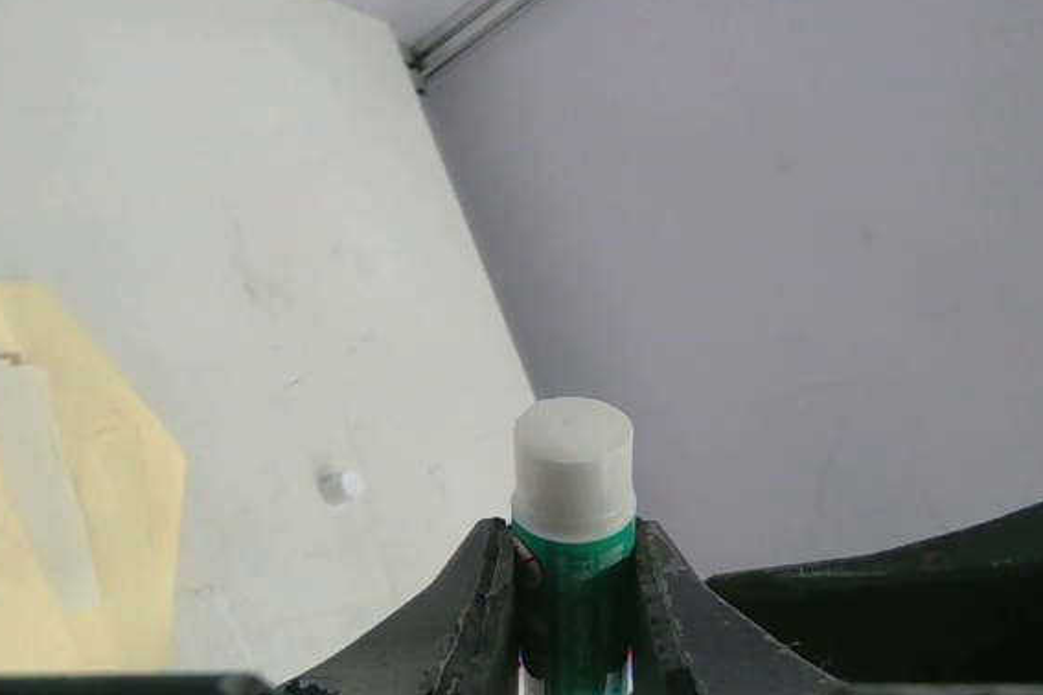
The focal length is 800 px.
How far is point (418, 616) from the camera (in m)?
0.095
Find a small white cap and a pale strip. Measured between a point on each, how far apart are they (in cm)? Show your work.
Small white cap: pixel (339, 482), depth ≈ 52.9 cm
Pale strip: pixel (46, 488), depth ≈ 39.1 cm
Gap in the image plane ≈ 10.3 cm
Depth gap = 52.9 - 39.1 = 13.8 cm
Distance = sqrt(gap in the image plane^2 + depth gap^2) = sqrt(10.3^2 + 13.8^2) = 17.2 cm
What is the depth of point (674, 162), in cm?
74.5
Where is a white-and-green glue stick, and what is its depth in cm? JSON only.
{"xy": [574, 578], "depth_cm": 12.6}
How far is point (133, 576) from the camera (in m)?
0.412
